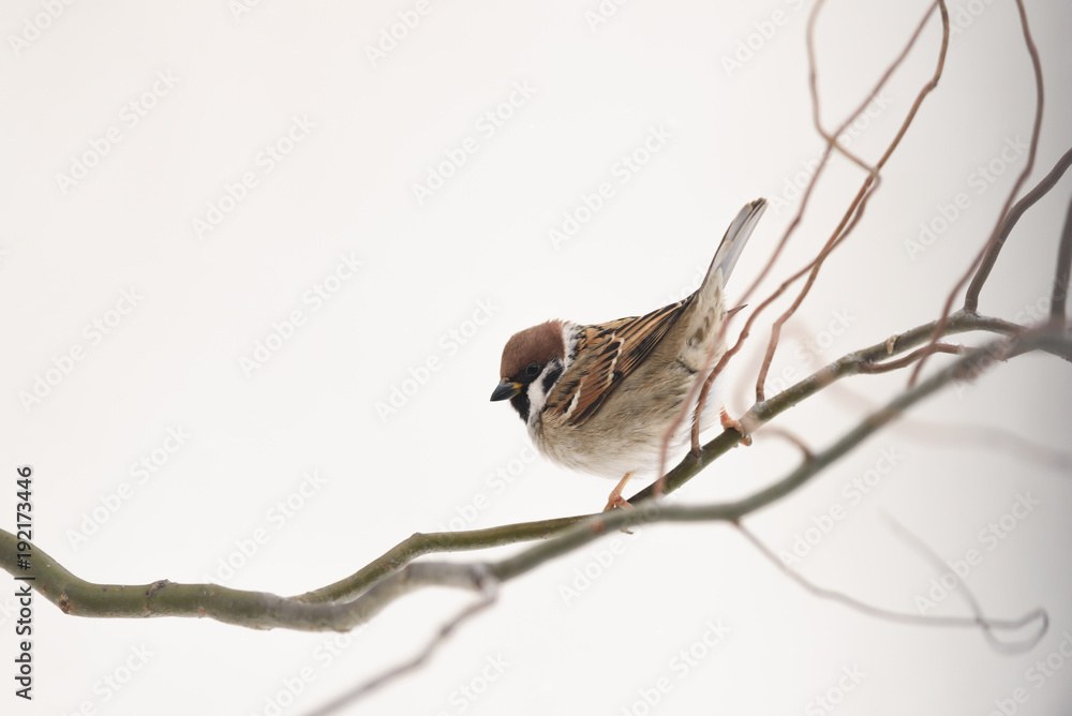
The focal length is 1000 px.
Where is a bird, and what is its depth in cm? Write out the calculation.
Position in the image: (622, 374)
Edges: (536, 445), (765, 207)
Size in the image = √((765 - 536)² + (445 - 207)²) = 330 px
Actual size ≈ 11.5 cm
Distance from the camera = focal length · actual size / size in the image = 1000 · 11.5 / 330 = 34.8 cm
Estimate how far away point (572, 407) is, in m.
0.354
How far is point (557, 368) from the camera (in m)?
0.369
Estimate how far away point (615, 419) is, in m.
0.343
